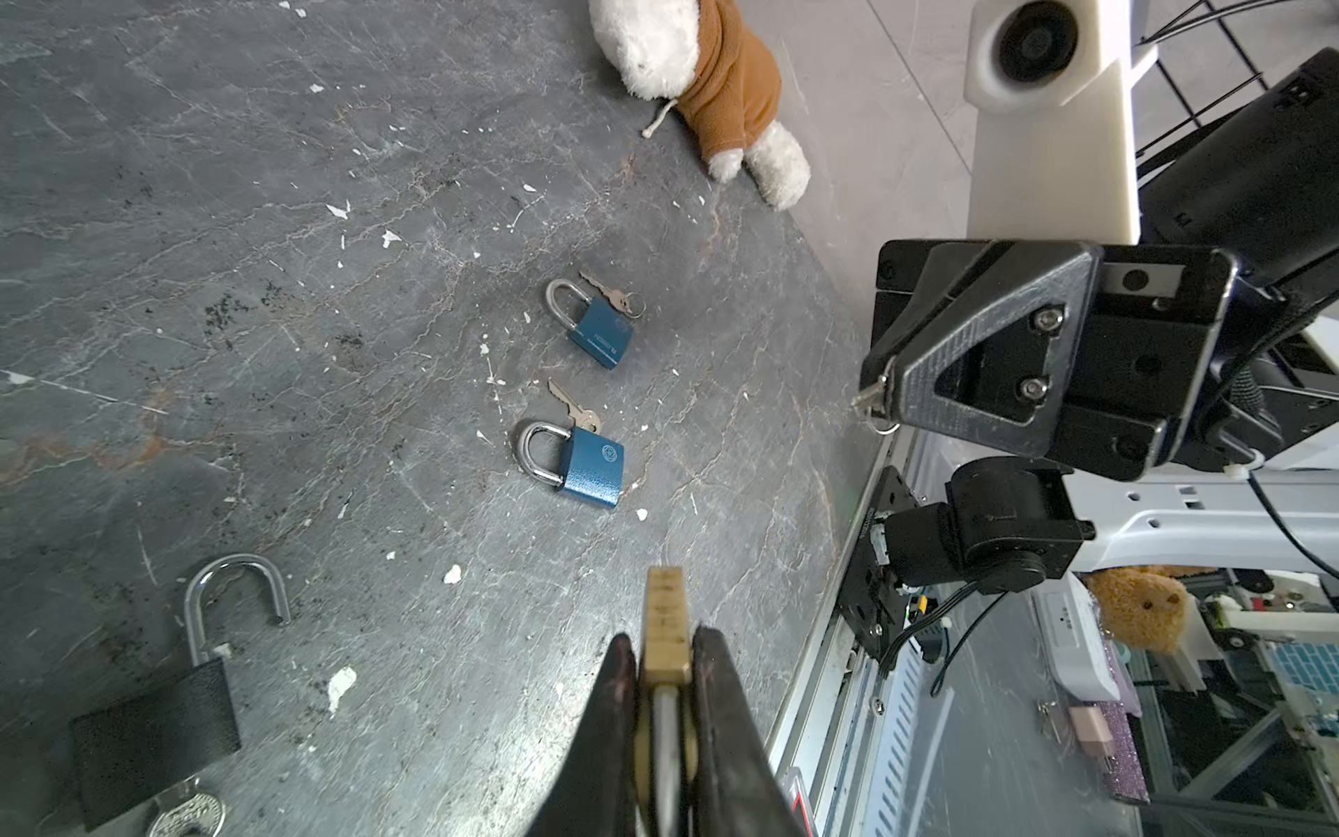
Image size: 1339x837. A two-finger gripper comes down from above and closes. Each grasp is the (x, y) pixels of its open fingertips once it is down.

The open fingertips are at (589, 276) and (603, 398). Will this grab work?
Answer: Yes

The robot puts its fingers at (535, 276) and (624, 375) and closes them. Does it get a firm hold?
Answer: Yes

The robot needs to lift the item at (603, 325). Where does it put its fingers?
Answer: [[588, 289], [591, 375]]

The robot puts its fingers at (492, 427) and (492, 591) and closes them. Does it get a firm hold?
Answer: No

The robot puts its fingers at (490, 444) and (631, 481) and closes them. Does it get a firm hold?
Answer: Yes

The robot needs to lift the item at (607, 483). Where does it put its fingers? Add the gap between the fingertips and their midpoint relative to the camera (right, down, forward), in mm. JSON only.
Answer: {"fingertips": [[557, 518], [574, 416]], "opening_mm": 58, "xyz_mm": [-58, 36, 265]}

